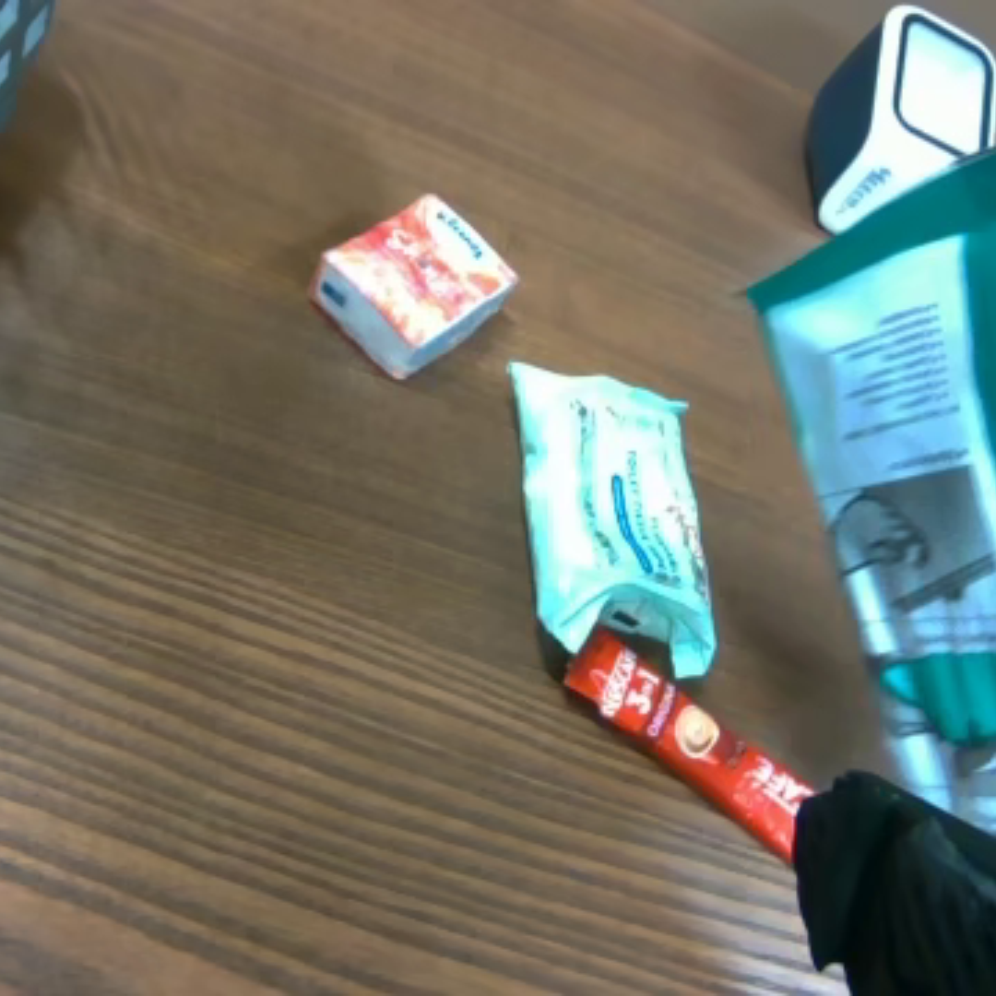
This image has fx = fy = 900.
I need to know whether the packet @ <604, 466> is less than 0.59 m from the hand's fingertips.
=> yes
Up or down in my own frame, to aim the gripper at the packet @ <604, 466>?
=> down
